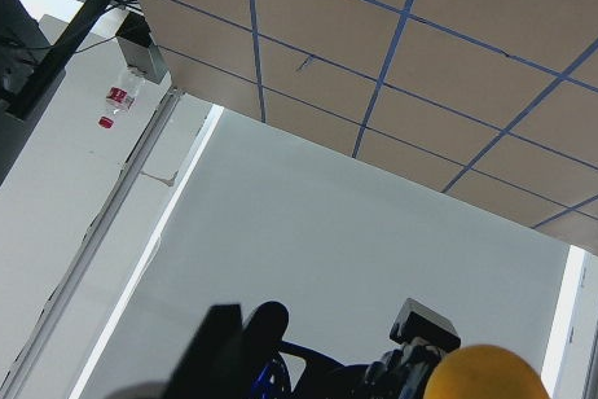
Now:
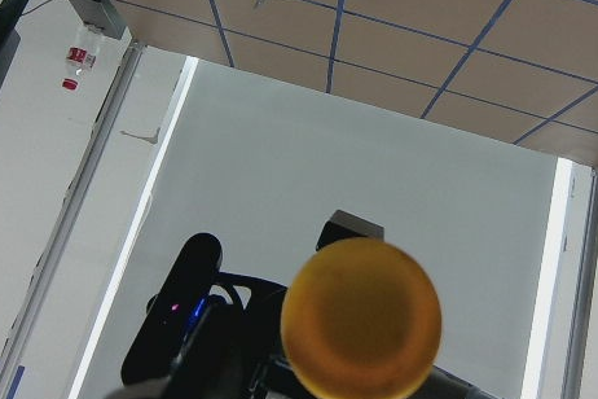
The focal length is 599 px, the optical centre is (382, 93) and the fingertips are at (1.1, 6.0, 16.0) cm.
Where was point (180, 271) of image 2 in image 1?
[250, 335]
